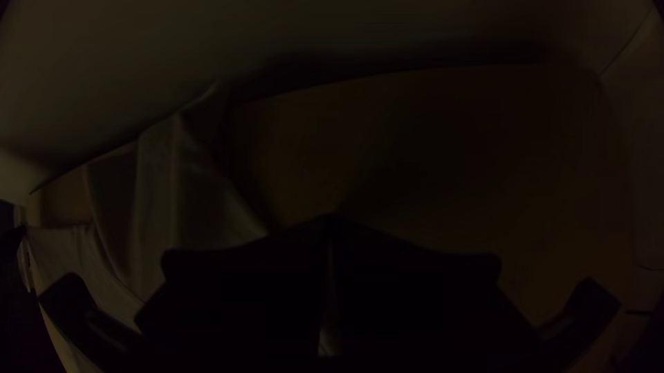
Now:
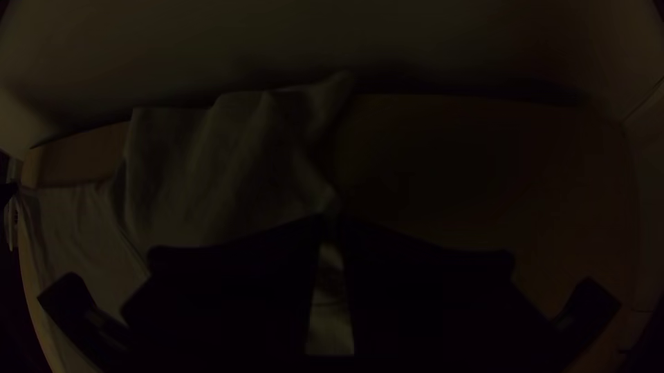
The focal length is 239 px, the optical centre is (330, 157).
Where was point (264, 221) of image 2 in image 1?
[156, 229]
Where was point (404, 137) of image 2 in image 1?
[252, 144]
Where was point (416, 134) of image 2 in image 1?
[263, 139]
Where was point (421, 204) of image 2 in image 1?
[266, 207]
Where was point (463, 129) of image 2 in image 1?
[315, 123]
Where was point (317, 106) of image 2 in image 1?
[175, 135]
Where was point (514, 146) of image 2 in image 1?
[388, 129]
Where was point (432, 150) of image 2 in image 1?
[278, 152]
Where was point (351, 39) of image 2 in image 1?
[214, 61]
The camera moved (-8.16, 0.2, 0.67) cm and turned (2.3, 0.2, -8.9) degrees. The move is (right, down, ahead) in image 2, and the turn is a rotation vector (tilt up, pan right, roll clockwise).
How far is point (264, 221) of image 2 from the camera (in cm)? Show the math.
In image 1: (156, 229)
Lens distortion: too large to triangulate
Depth ~ 10.2 cm
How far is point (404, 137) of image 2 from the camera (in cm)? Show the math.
In image 1: (252, 144)
Lens distortion: small
Without the rotation = (252, 144) rotated by (-2.3, -0.2, 8.9) degrees = (253, 142)
Parallax in x = 253 - 404 = -151 px
Pixels from centre = 253 - 330 = -77 px
Depth = (focal length * move right - pixels from centre * move ahead) / parallax = (239 * (-8.16) - (-77) * 0.67) / (-151) = (-1950.24 - (-51.59)) / (-151) = -1898.65 / (-151) = 12.6 cm
